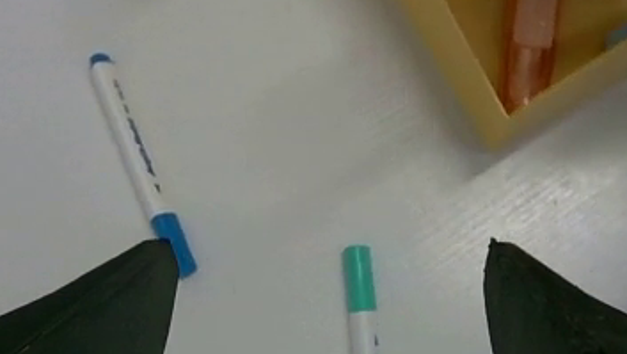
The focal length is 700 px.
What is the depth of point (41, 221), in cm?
34.0
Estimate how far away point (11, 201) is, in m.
0.344
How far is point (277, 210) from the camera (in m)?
0.336
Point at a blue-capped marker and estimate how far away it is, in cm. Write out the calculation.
Location: (109, 91)
Opposite edges: (94, 56), (186, 276)
Apparent span = sqrt((186 - 94)^2 + (276 - 56)^2) = 238 px
Real span: about 12.2 cm
Depth = focal length * real span / apparent span = 700 * 12.2 / 238 = 35.9 cm
